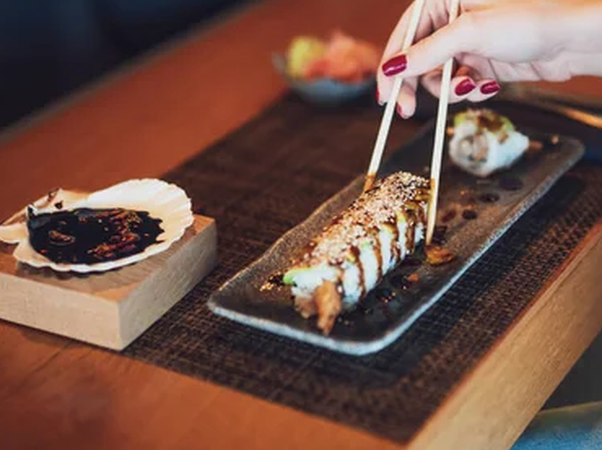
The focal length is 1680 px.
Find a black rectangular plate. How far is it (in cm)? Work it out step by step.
Pixel: (430, 281)
Opposite edges: (248, 324), (580, 151)
Size in pixels = sqrt((580 - 248)^2 + (324 - 151)^2) = 374 px
Real size ≈ 22.9 cm
Depth = focal length * real size / size in pixels = 1680 * 22.9 / 374 = 102.9 cm
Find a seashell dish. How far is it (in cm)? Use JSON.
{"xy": [98, 226], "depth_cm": 102.3}
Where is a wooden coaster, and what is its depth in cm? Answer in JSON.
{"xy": [90, 293], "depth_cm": 96.5}
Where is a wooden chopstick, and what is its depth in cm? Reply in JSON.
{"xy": [446, 91], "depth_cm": 107.7}
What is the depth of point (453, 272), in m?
1.01
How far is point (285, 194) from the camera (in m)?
1.15
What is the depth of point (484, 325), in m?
0.99
